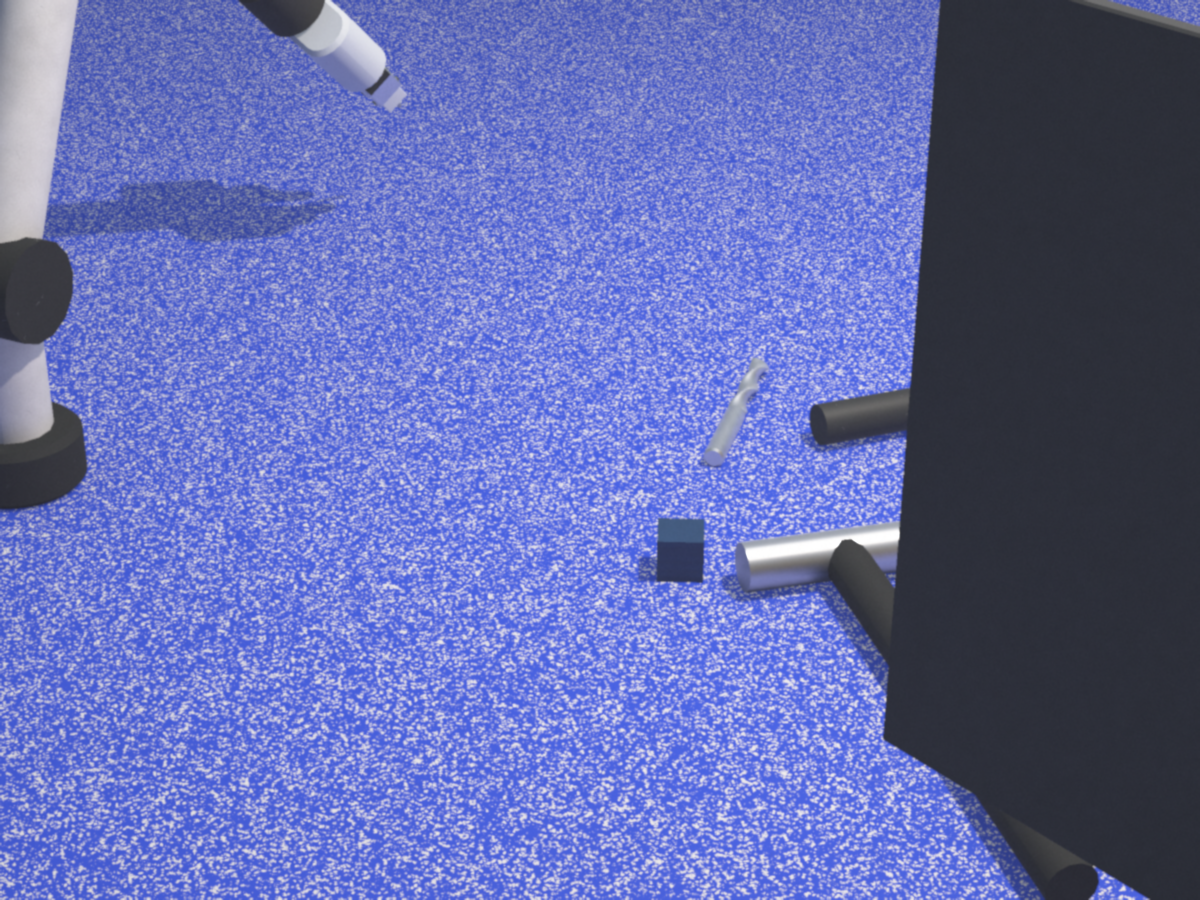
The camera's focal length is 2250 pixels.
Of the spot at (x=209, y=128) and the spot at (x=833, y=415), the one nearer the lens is the spot at (x=833, y=415).
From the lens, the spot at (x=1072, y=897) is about 0.96m away.
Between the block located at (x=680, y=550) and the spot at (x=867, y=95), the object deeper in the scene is the spot at (x=867, y=95).
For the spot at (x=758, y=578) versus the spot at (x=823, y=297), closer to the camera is the spot at (x=758, y=578).
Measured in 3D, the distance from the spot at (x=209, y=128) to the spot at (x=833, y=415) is 0.70m.
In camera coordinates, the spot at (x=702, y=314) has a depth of 1.49m.
